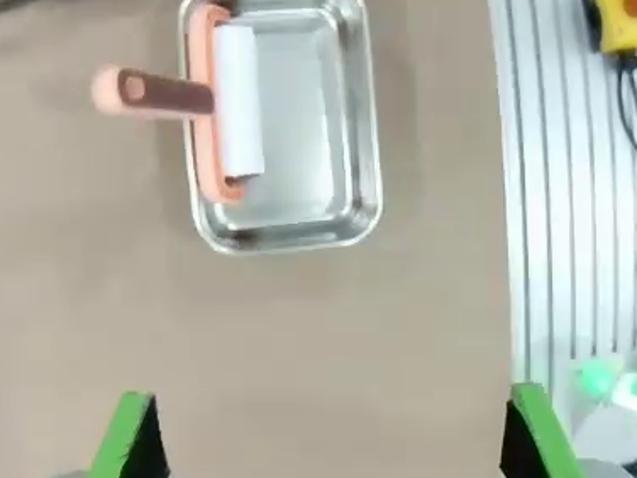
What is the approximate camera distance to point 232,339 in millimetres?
464

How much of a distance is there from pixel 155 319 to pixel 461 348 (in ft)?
0.806

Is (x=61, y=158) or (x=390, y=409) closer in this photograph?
(x=61, y=158)

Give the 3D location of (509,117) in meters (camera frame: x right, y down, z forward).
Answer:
(0.203, -0.129, 0.625)

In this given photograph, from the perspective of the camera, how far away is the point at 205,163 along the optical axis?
395 mm

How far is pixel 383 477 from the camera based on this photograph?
0.496m

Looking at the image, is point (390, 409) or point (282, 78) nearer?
point (282, 78)

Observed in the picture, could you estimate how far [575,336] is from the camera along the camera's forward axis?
0.660 meters

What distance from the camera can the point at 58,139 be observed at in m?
0.429

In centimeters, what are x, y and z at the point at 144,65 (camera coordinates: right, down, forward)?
(-12.9, -12.8, 43.2)

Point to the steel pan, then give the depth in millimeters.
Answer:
[283, 114], 450 millimeters

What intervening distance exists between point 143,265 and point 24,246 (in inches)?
3.75

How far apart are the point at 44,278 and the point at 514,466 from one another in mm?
404

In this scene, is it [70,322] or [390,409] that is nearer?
[70,322]

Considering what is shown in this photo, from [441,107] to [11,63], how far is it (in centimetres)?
33.6

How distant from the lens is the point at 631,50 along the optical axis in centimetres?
60.4

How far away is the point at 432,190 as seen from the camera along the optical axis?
471 mm

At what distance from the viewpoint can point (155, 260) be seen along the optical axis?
0.449 metres
